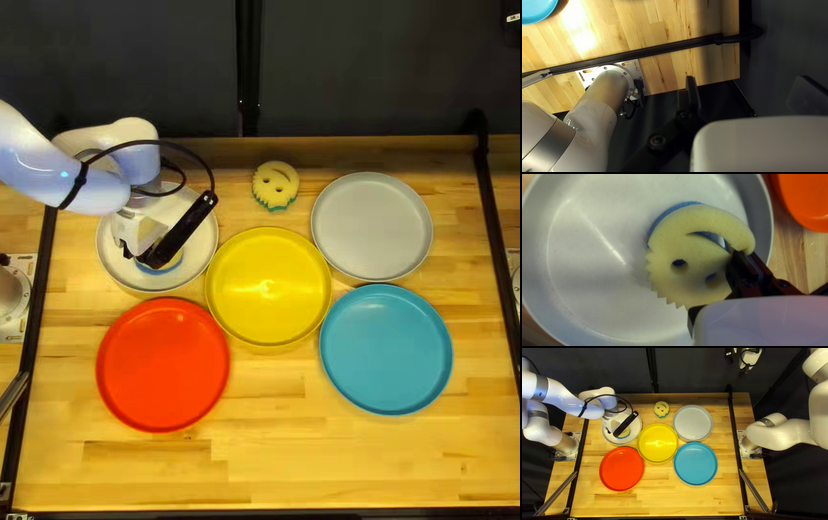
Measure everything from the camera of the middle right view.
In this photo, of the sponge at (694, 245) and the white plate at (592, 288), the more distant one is the white plate.
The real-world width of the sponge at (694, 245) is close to 7.3 cm.
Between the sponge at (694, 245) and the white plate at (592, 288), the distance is 11.6 cm.
